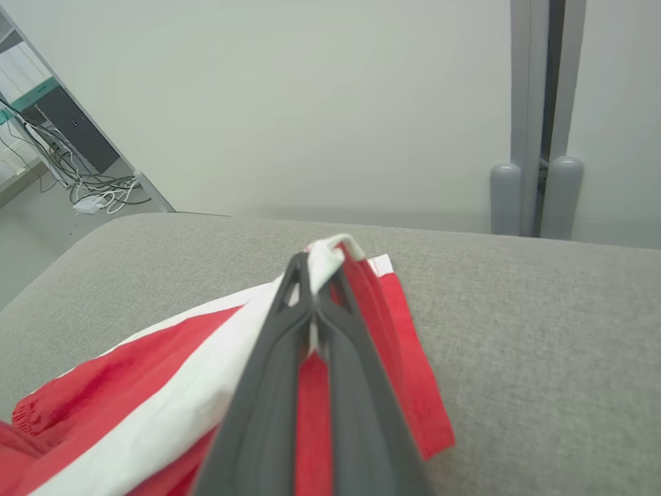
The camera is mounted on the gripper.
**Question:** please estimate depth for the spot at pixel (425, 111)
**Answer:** 464 mm

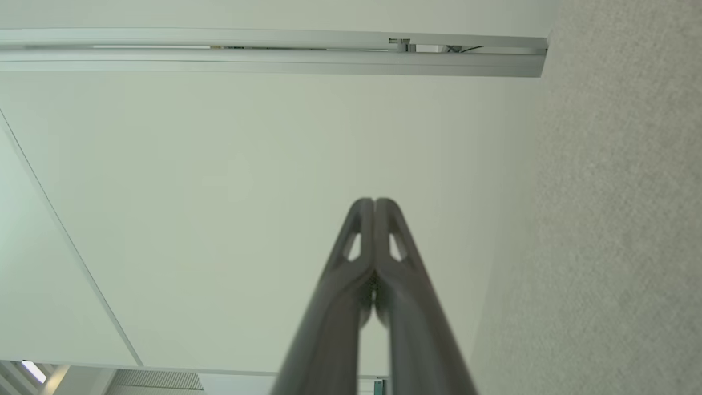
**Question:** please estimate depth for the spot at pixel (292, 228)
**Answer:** 891 mm

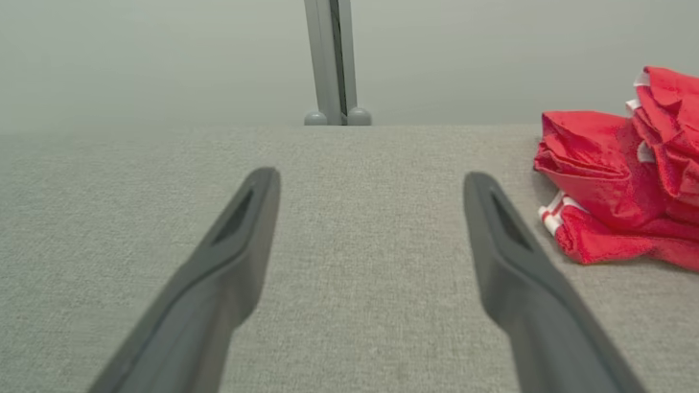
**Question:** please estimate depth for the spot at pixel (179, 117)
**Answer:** 811 mm

